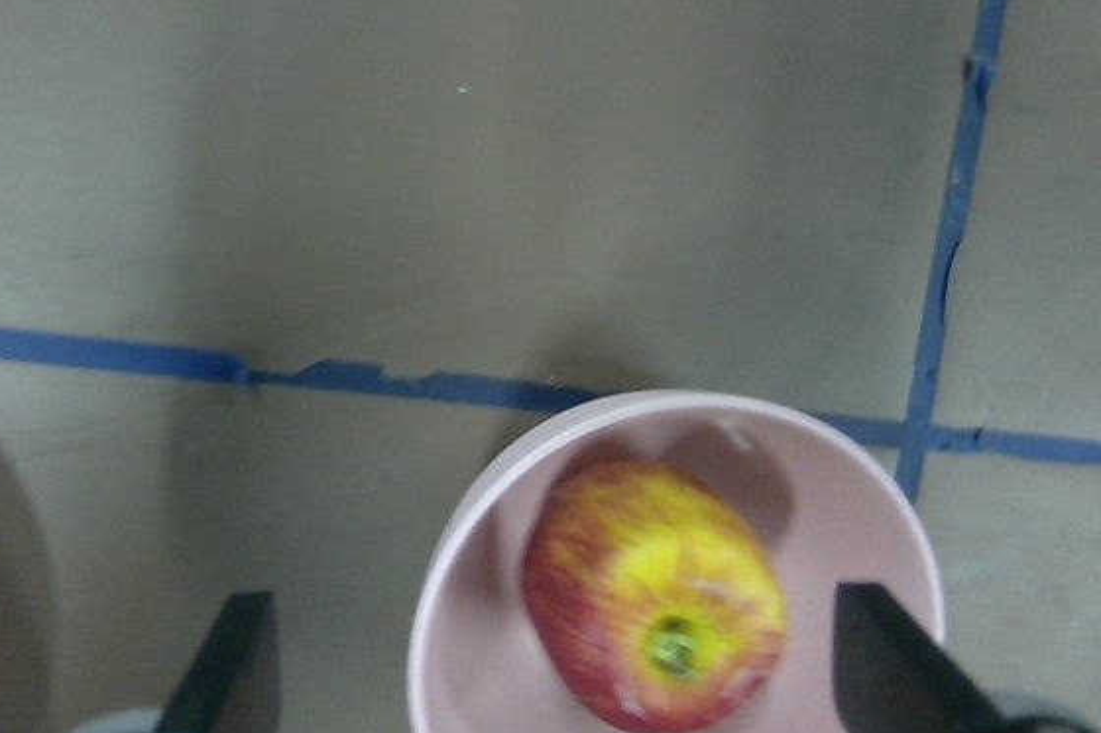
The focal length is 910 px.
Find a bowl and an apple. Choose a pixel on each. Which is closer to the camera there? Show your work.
Bowl: pixel (832, 519), depth ≈ 27.3 cm
Apple: pixel (653, 592), depth ≈ 24.0 cm
Depths: 24.0 < 27.3
Closer to the camera: apple
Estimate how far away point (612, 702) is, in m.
0.24
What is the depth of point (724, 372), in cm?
30.9
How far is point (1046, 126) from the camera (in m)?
0.31
